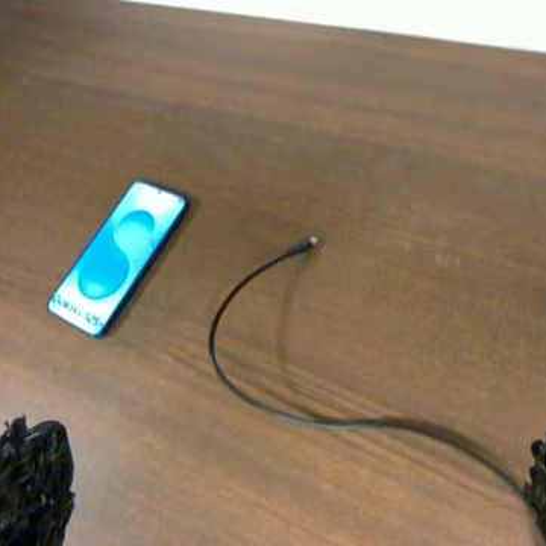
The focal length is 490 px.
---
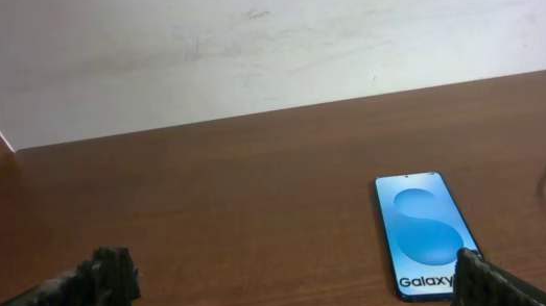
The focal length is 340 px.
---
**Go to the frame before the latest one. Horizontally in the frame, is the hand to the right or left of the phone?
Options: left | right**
right

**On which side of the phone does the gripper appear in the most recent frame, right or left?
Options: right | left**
left

